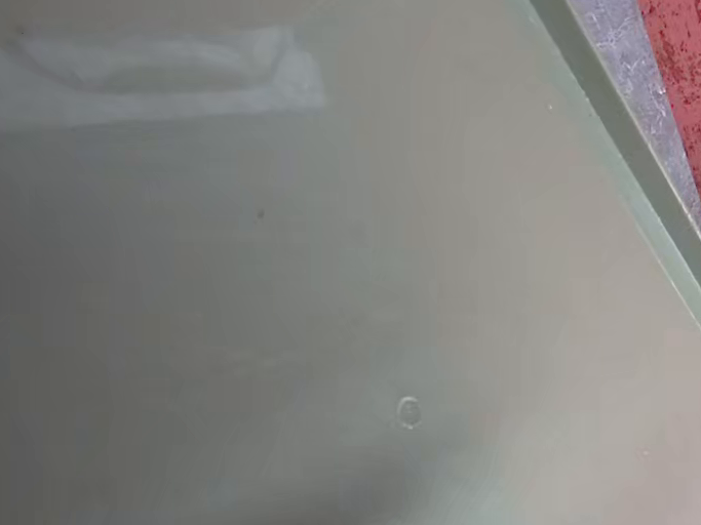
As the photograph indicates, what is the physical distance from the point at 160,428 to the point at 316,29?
0.06 metres

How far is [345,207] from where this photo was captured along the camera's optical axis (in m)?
0.12

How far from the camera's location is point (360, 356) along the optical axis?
115mm

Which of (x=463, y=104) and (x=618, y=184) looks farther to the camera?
(x=618, y=184)

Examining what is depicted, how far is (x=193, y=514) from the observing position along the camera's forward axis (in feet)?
0.31

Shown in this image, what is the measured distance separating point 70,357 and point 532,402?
0.08m

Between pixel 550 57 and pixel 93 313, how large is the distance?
112mm

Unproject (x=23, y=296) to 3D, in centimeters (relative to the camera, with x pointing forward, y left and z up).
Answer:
(9.4, 3.3, -0.5)

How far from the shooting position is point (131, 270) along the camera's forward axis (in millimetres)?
100

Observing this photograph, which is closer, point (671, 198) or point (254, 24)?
point (254, 24)

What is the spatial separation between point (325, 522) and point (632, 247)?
104 mm

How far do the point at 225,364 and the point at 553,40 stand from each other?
0.351ft

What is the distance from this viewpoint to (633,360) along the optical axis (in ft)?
0.52

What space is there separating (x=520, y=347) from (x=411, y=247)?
30mm

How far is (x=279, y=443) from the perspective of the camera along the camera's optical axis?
0.339 feet

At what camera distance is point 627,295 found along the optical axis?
0.530ft

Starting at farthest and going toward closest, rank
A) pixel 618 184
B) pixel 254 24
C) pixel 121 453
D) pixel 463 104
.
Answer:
pixel 618 184
pixel 463 104
pixel 254 24
pixel 121 453

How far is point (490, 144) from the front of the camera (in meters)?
0.14

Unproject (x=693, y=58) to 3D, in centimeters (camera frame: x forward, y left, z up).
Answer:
(66.7, -34.3, 20.1)

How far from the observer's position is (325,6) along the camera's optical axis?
12.7 centimetres

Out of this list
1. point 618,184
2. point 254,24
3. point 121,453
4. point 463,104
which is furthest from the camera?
point 618,184

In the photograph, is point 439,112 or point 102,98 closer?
point 102,98

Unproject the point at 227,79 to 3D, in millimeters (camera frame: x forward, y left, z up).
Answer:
(113, 15, 23)
